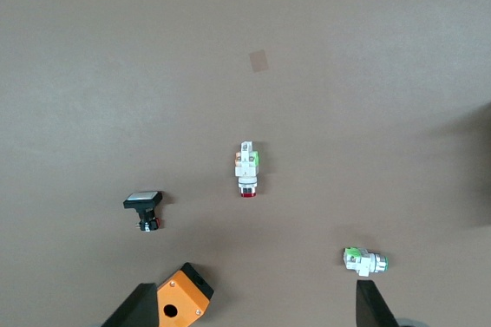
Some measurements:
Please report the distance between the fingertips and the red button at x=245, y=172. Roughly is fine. ~33 cm.
